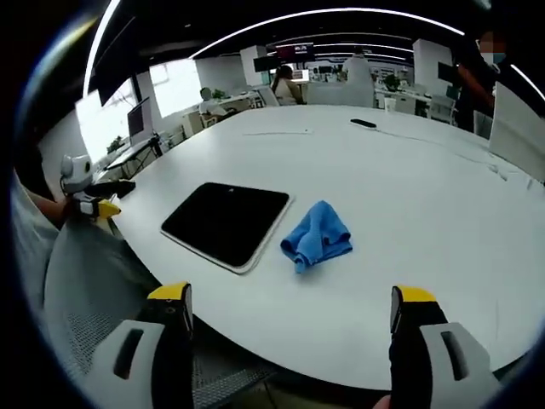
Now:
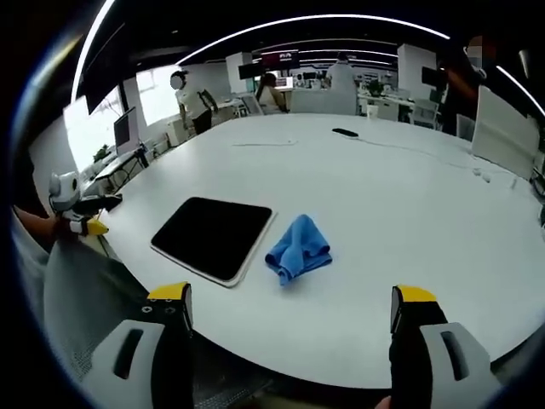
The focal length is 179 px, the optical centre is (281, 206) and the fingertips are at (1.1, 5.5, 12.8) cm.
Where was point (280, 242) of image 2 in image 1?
[298, 228]
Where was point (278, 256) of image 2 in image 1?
[294, 242]
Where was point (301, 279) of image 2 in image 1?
[319, 267]
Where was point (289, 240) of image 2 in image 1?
[307, 226]
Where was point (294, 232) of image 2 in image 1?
[312, 218]
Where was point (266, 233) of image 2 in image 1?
[282, 218]
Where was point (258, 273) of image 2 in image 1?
[272, 260]
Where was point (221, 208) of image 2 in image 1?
[236, 193]
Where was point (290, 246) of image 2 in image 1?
[309, 232]
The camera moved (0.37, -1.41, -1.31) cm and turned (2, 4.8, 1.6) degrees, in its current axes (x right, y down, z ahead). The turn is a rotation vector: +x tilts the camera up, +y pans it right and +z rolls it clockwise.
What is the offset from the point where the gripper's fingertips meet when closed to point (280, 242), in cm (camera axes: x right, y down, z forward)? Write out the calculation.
Same point in image 1: (298, 228)
Lens distortion: small
Corrected for the turn = (298, 228) rotated by (-2, -4.8, -1.6) degrees = (284, 234)
Shift in y = 234 − 242 = -8 px, too small to triangulate
Depth ≈ 25.5 cm
Right of the camera = (x − centre x) × depth ÷ focal length = (280 − 281) × 25.5 ÷ 179 = -0.1 cm
Down from the camera = (y − centre y) × depth ÷ focal length = (242 − 206) × 25.5 ÷ 179 = 5.1 cm
Offset = (right, down, depth) − fingertips = (-0.1, 5.1, 25.5) − (1.1, 5.5, 12.8) = (-1.2, -0.4, 12.7) cm
If I closed now, would that point be between the fingertips? no
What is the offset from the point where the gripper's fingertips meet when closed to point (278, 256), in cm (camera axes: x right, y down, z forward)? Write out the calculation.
Same point in image 1: (294, 242)
Lens distortion: small
Corrected for the turn = (294, 242) rotated by (-2, -4.8, -1.6) degrees = (280, 248)
Shift in y = 248 − 256 = -8 px, too small to triangulate
Depth ≈ 23.3 cm
Right of the camera = (x − centre x) × depth ÷ focal length = (278 − 281) × 23.3 ÷ 179 = -0.4 cm
Down from the camera = (y − centre y) × depth ÷ focal length = (256 − 206) × 23.3 ÷ 179 = 6.5 cm
Offset = (right, down, depth) − fingertips = (-0.4, 6.5, 23.3) − (1.1, 5.5, 12.8) = (-1.5, 1.0, 10.5) cm
If I closed now, would that point be between the fingertips? no
